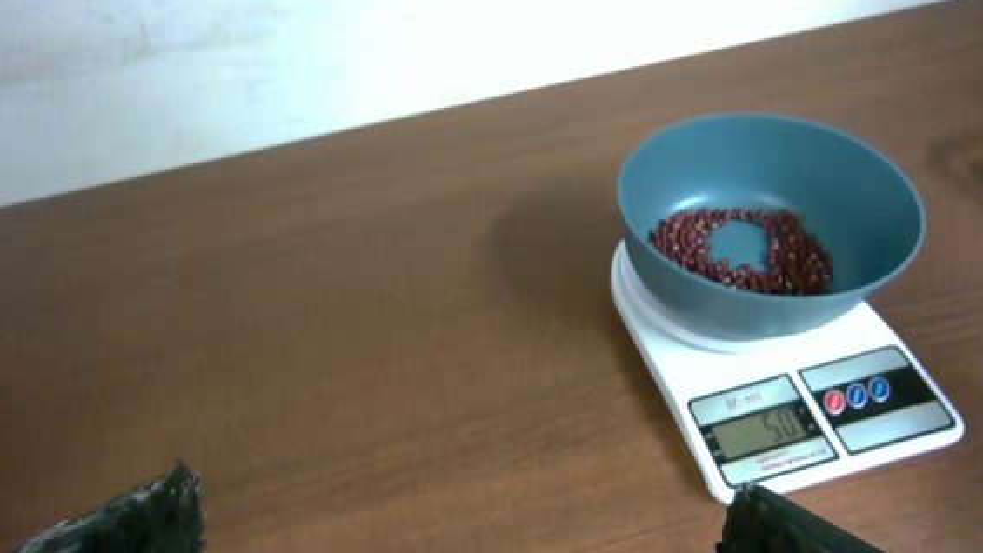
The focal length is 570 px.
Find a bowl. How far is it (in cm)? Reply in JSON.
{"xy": [728, 160], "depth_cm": 40.6}
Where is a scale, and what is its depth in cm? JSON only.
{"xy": [802, 407], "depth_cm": 33.6}
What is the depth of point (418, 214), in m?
0.514
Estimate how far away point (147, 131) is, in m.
0.570
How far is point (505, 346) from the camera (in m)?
0.410
